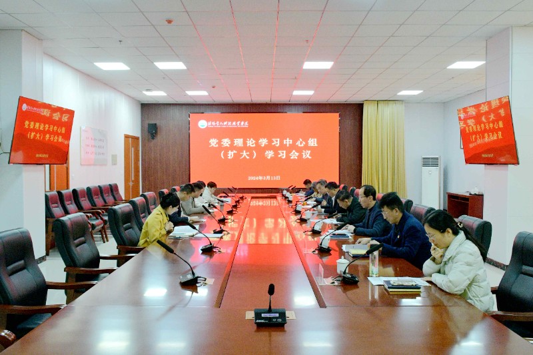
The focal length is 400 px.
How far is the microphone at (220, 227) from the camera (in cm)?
467.8
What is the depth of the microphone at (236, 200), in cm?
737.7
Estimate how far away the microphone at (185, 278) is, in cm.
265.0
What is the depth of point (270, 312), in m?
1.887
